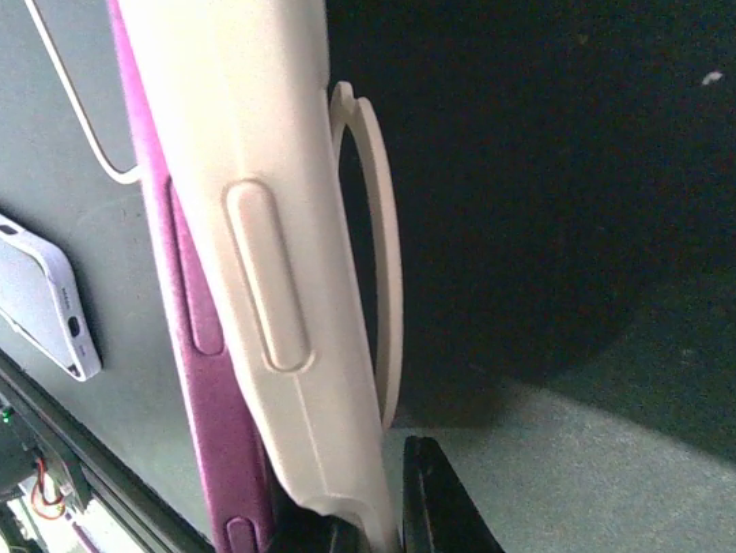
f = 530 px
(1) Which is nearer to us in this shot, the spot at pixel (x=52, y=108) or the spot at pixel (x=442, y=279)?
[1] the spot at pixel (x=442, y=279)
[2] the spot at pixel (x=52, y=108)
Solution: 1
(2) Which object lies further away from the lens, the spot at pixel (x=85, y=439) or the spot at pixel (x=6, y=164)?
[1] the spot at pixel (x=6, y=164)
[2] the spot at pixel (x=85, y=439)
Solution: 2
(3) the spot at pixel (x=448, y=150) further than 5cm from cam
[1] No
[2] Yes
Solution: 2
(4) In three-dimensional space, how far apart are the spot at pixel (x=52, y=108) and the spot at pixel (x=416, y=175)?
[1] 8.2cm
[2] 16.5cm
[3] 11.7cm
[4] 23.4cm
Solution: 2
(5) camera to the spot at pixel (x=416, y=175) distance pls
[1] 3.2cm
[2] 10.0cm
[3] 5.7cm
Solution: 2
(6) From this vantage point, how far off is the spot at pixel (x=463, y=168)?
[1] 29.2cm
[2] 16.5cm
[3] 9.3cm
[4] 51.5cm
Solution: 3
